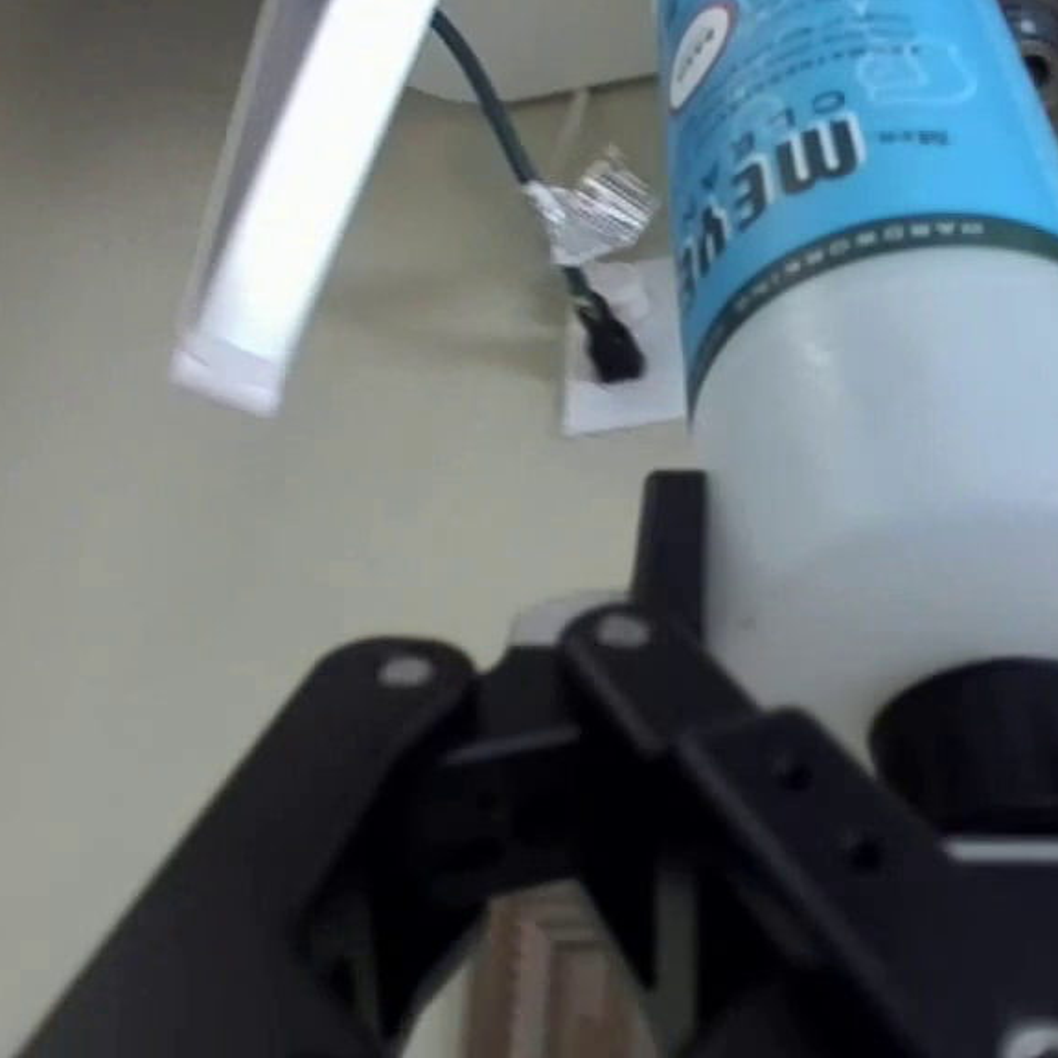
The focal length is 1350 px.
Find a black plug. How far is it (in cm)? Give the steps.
Location: (611, 346)
Opposite edges: (585, 297), (626, 379)
Span in the image = sqrt((626 - 585)^2 + (379 - 297)^2) = 92 px
Actual span ≈ 4.9 cm
Distance = focal length * actual span / span in the image = 1350 * 4.9 / 92 = 71.9 cm
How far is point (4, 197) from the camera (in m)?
0.983
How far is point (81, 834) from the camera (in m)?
0.660
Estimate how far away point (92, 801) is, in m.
0.669
